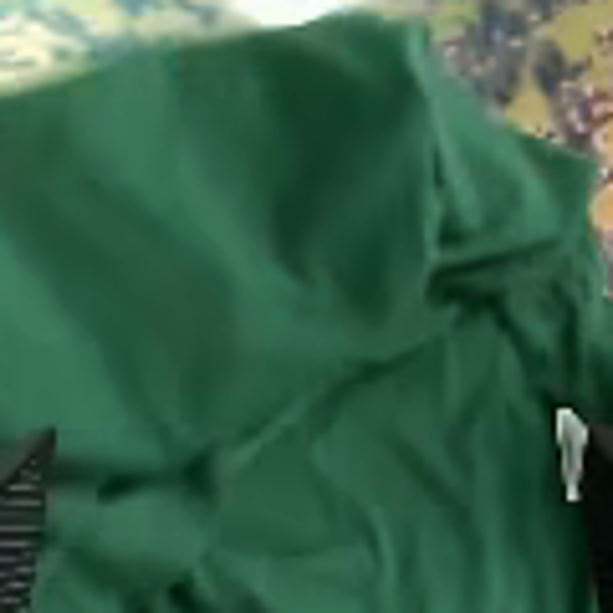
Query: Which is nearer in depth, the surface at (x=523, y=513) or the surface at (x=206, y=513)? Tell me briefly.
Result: Looks like the surface at (x=206, y=513).
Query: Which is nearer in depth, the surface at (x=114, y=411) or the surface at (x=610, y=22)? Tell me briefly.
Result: Looks like the surface at (x=114, y=411).
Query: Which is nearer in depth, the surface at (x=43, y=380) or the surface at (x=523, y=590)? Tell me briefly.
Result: Looks like the surface at (x=43, y=380).
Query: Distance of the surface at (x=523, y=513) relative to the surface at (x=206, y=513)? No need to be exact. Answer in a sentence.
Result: They're about 0.20 metres apart.
